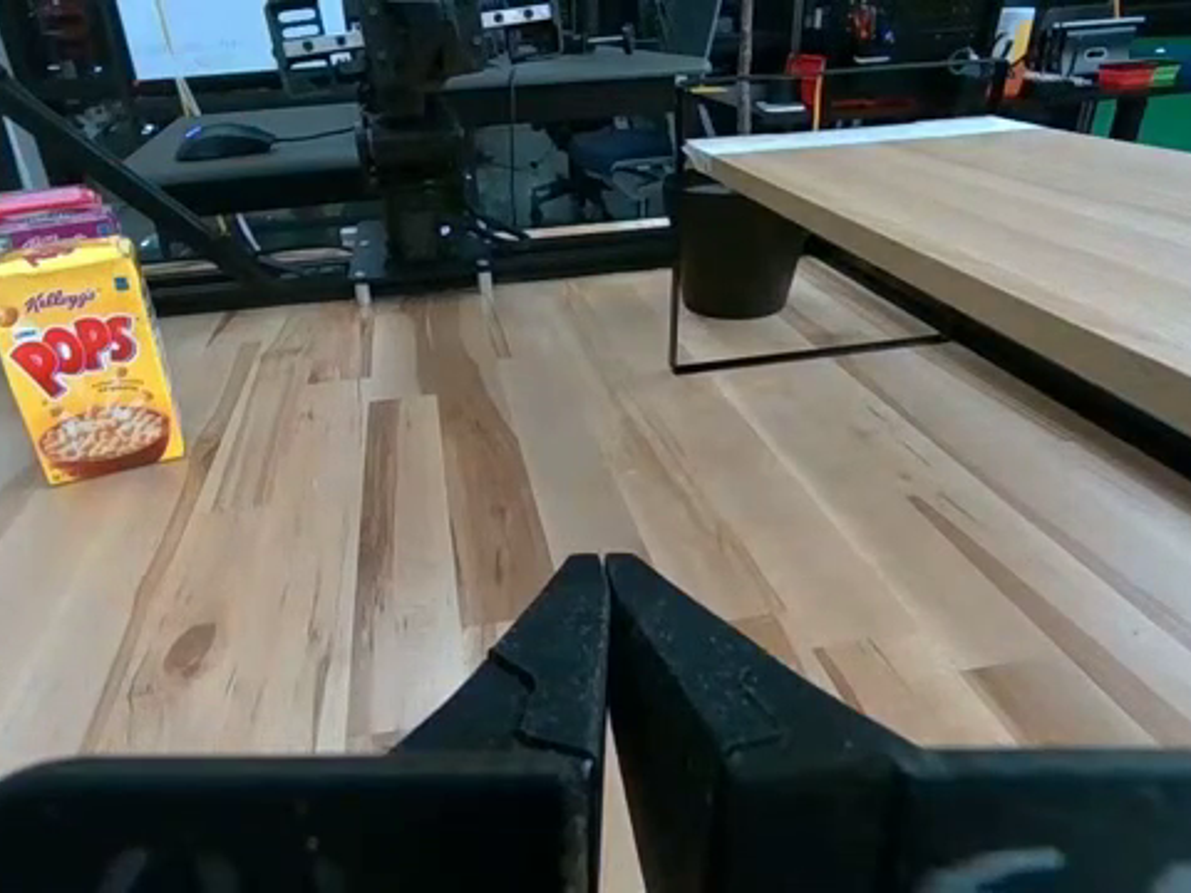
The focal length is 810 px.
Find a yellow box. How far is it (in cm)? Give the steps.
Position in the image: (63, 301)
Edge pixels: (49, 246), (107, 472)
Size in the image = √((107 − 49)² + (472 − 246)²) = 233 px
Physical size ≈ 12.6 cm
Depth = focal length × physical size / size in the image = 810 × 12.6 / 233 = 43.8 cm
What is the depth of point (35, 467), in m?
0.469
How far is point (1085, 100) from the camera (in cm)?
236.3
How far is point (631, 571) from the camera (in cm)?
9.8
